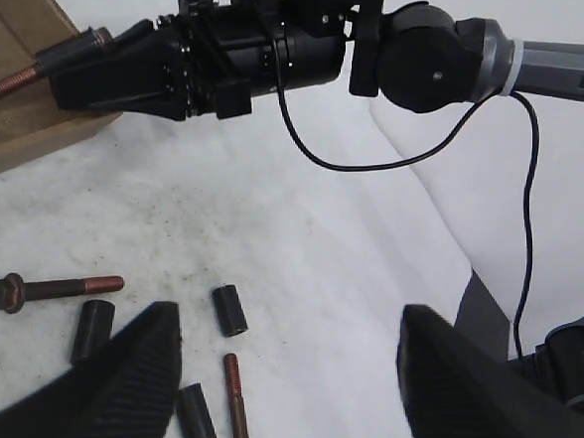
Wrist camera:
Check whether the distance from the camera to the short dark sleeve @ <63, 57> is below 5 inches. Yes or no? no
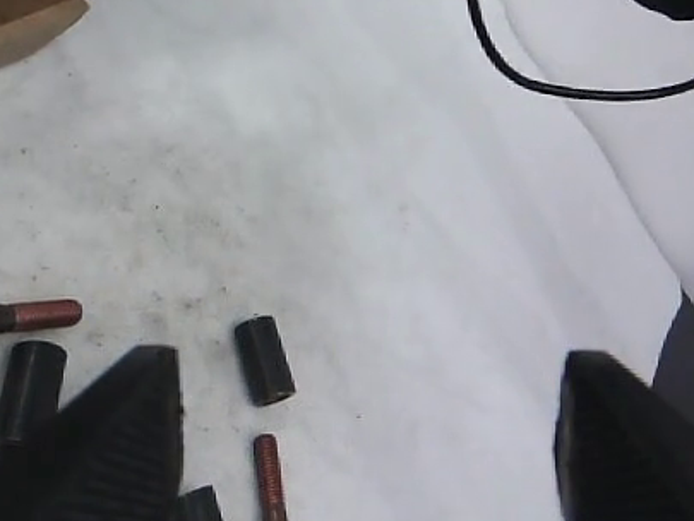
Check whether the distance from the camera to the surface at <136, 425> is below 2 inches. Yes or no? no
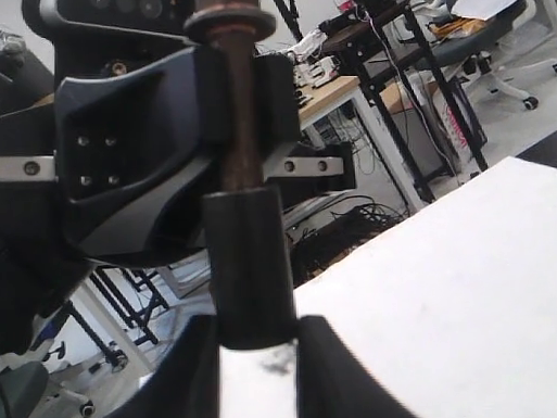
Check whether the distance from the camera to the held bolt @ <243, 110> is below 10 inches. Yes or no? yes
